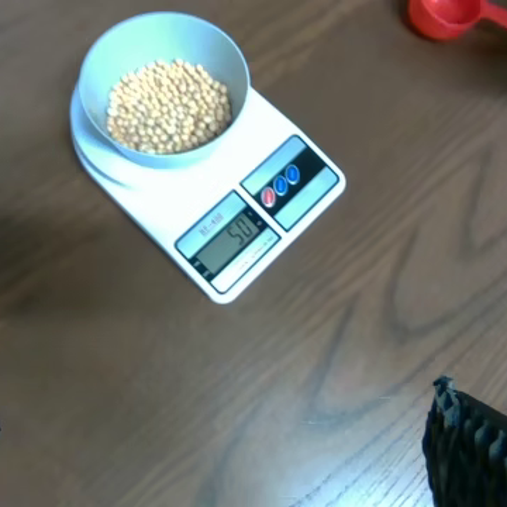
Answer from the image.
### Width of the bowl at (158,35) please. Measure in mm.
117 millimetres

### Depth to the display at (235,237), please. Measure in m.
0.360 metres

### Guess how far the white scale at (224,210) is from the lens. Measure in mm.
363 millimetres

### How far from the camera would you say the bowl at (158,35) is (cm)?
34.8 centimetres

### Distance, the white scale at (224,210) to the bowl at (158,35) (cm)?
14.3 centimetres

